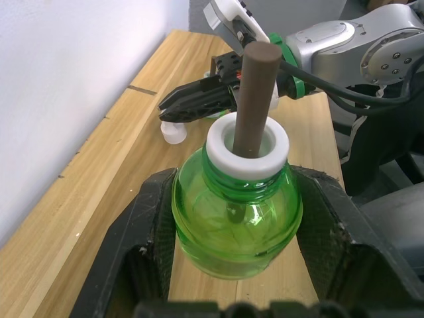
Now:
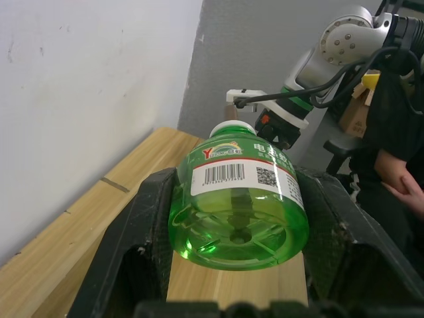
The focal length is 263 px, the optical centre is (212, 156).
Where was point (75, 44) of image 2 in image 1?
out of view
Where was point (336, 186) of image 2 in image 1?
on the gripper
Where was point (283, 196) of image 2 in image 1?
moved
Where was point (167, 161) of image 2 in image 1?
[187, 62]
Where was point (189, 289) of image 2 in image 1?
hidden
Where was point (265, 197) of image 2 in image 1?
moved
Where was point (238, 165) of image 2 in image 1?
moved
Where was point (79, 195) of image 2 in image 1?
[112, 104]
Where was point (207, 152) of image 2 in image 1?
moved
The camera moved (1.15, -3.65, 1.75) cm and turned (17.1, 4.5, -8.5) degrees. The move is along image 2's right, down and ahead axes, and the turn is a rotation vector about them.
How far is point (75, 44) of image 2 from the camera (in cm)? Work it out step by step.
Match in image 1: out of view, so can't triangulate
Depth ~ 25.5 cm
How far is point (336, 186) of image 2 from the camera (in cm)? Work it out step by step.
Match in image 1: it moves with the camera, so can't triangulate
Depth ~ 7.2 cm
